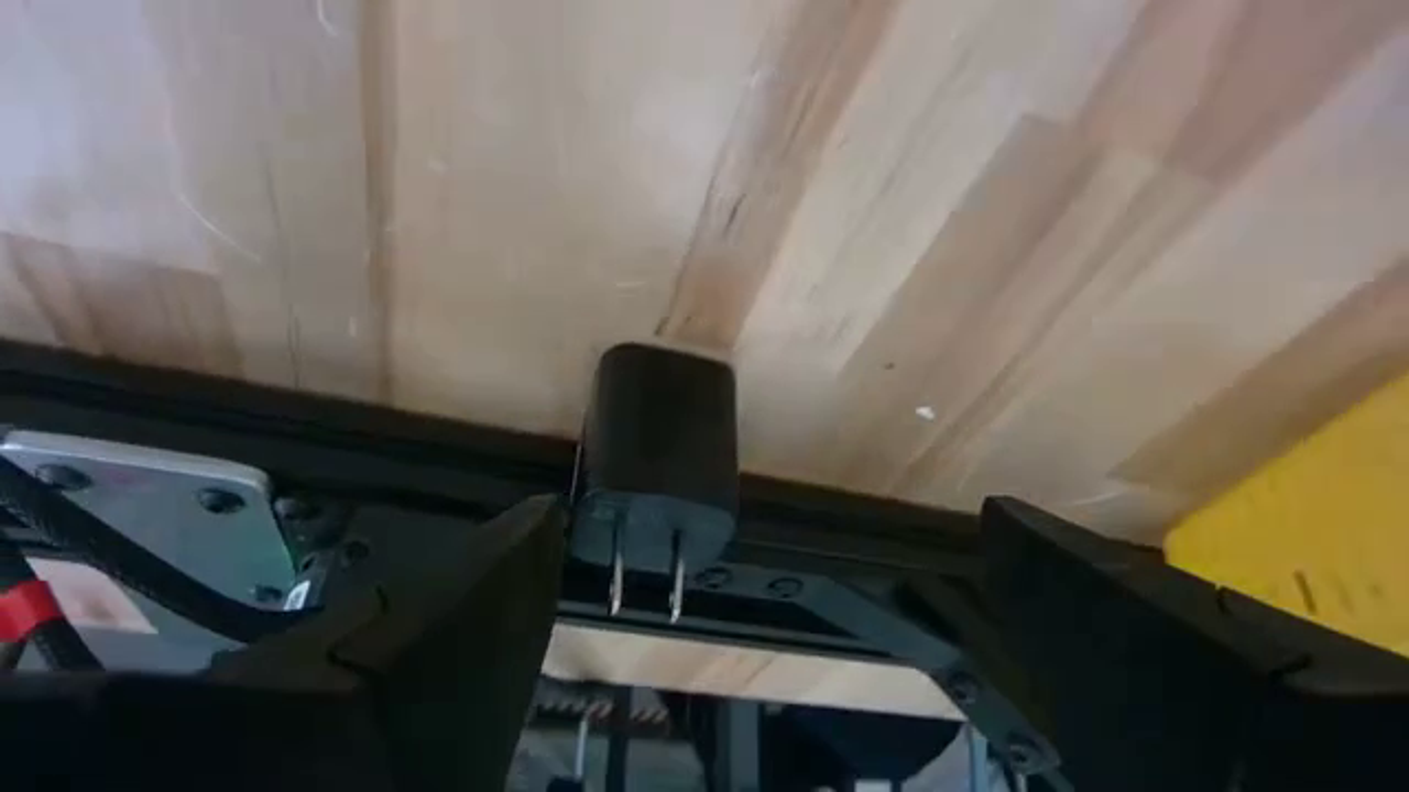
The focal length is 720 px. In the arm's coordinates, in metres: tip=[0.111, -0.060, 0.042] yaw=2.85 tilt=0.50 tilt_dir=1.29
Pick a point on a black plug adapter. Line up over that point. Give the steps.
Black plug adapter: at (659, 449)
Where the gripper would land: (758, 296)
Gap right in the image: about -0.021 m
Gap up in the image: about -0.020 m
Image right, in the arm's axes = (cos(yaw), sin(yaw)) = (cos(2.85), sin(2.85)) = (-0.958, 0.287)
Image up, in the arm's axes = (-sin(yaw), cos(yaw)) = (-0.287, -0.958)
Move = gap right * image right + gap up * image up = -0.021 * (-0.958, 0.287) + (-0.020) * (-0.287, -0.958) = (0.026, 0.013) m
Goal = tip + move = (0.111, -0.060) + (0.026, 0.013) = (0.137, -0.047) m
Length of the move = sqrt(0.026^2 + 0.013^2) = 0.029 m
Lined up before moving (within 0.02 m)? 0.029 >= 0.02, so no
